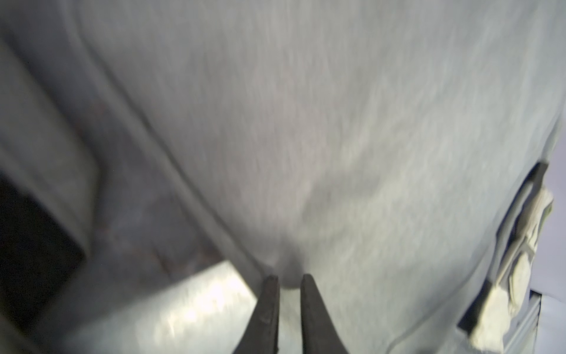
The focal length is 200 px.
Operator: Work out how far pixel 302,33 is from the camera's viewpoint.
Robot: 3.3 inches.
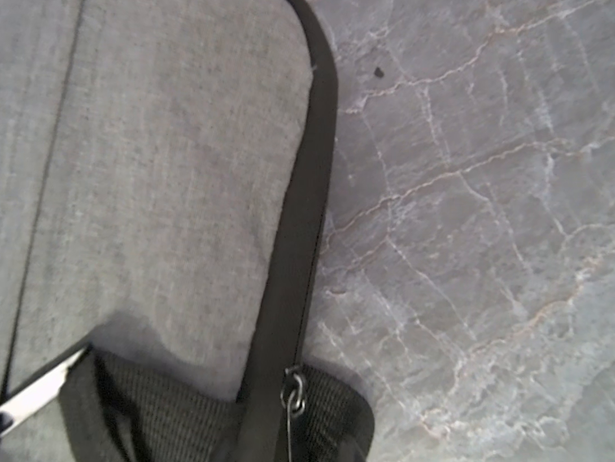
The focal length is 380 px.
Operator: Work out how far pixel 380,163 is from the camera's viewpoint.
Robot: 5.2 inches.
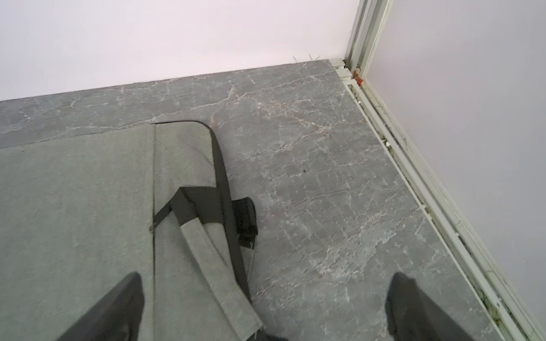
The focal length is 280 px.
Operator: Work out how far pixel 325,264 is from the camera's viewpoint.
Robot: 11.7 inches.
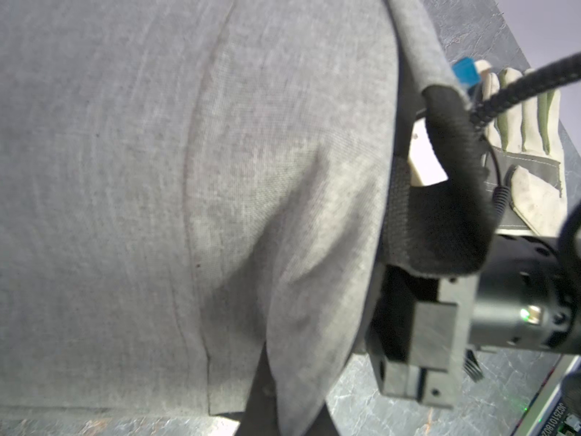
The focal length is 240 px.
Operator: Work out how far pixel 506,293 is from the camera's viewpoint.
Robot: 4.1 inches.
